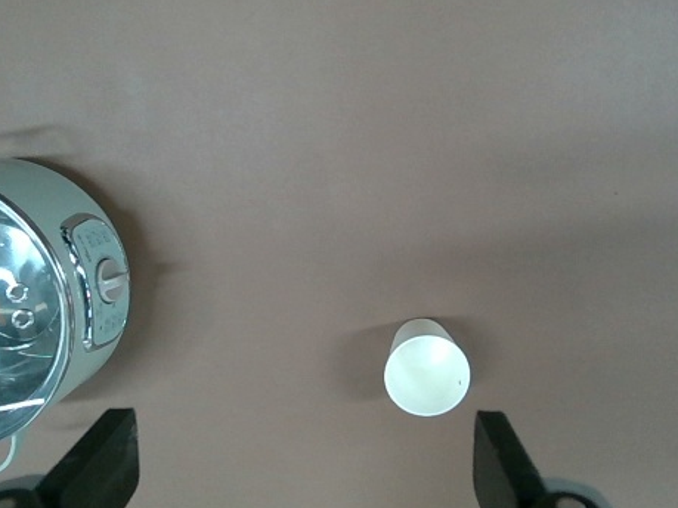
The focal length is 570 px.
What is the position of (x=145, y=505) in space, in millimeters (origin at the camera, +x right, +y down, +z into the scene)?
(-217, 282, 653)

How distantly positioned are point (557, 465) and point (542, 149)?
339 mm

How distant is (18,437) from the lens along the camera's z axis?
1.677ft

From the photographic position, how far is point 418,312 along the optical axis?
0.597 meters

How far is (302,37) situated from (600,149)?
31.3 cm

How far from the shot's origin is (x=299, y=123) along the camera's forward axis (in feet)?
1.847

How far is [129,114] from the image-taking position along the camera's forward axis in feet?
1.862

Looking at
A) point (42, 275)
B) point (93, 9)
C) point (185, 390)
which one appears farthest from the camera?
point (185, 390)

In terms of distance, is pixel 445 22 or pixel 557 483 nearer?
pixel 445 22

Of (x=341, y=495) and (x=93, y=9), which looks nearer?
(x=93, y=9)

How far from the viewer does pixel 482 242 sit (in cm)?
58.0

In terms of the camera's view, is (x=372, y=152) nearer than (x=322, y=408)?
Yes

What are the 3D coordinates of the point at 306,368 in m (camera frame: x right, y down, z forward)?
(-0.034, 0.121, 0.614)

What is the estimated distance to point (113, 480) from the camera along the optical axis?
0.453 ft

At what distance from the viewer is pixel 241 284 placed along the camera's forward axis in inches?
23.55

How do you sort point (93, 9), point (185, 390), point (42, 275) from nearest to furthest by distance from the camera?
1. point (42, 275)
2. point (93, 9)
3. point (185, 390)

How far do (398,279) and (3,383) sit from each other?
1.249 feet

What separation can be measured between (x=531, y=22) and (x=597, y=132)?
0.125 m

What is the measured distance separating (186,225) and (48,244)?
0.487 ft

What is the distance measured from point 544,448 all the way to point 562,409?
47 millimetres

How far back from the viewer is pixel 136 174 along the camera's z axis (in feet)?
1.901

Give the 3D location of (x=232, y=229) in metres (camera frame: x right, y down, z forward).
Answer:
(-0.109, -0.025, 0.587)

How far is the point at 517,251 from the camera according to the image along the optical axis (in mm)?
580
